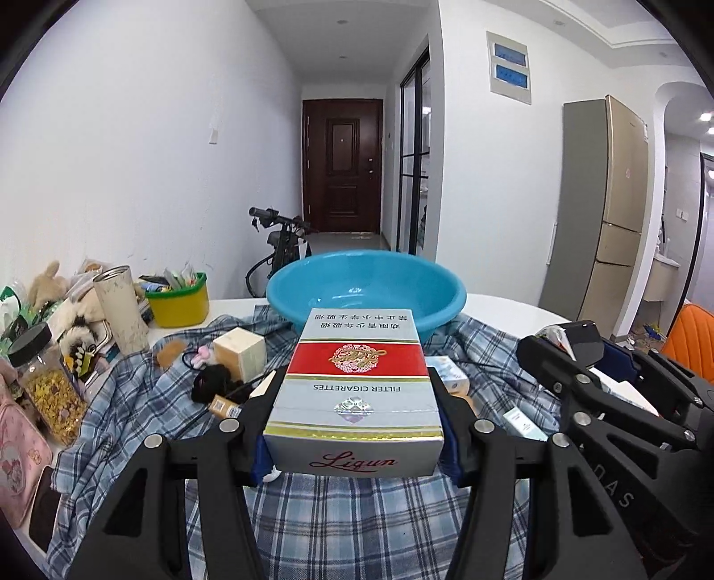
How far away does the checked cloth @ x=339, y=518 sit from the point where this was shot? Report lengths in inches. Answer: Maybe 7.8 in.
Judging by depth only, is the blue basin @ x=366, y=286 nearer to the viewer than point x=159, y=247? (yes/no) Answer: Yes
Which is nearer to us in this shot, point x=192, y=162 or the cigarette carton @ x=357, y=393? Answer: The cigarette carton @ x=357, y=393 is in front.
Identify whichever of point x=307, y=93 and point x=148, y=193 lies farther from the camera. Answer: The farther one is point x=307, y=93.
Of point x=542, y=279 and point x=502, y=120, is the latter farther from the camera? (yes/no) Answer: No
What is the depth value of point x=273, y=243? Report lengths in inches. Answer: That's 58.3 in.
